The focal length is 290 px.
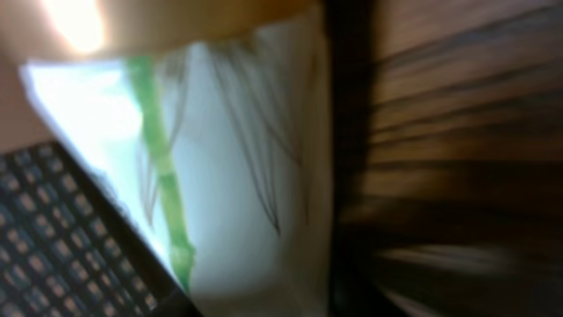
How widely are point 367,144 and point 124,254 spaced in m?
0.44

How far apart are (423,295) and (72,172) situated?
0.42 metres

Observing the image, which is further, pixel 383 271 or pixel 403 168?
pixel 383 271

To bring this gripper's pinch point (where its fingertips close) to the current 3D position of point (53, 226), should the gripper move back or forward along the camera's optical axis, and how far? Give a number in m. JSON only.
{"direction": "forward", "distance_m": 0.253}

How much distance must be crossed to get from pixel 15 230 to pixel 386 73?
43.1 cm

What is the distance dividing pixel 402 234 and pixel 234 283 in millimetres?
43

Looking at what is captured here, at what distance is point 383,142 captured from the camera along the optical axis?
0.06 meters

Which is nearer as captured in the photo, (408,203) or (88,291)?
(408,203)

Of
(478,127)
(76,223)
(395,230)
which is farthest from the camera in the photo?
(76,223)

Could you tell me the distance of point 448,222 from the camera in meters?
0.06

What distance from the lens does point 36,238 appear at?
0.34m

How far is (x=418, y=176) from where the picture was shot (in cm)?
6.1

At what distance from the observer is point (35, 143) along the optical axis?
36.2 cm

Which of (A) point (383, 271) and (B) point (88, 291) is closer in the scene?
(A) point (383, 271)

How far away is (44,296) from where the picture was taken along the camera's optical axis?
0.34 metres

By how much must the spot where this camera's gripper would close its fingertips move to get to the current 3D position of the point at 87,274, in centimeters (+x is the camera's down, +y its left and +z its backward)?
(12.0, 25.2, -27.8)

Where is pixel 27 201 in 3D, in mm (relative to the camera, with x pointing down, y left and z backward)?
(52, 296, -332)

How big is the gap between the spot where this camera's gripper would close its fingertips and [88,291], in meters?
0.40

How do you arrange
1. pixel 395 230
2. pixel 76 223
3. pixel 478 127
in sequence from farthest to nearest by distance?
pixel 76 223 > pixel 395 230 > pixel 478 127

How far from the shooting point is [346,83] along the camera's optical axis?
62 mm

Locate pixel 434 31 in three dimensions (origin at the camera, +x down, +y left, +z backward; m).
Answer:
(-0.021, -0.025, -0.046)

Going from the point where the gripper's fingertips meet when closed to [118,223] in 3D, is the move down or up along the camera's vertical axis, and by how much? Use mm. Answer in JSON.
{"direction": "down", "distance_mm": 60}

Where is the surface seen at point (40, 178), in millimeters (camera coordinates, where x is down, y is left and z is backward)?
(26, 289, -342)

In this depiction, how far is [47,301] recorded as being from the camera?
0.34m

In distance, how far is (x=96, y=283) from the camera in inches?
14.96
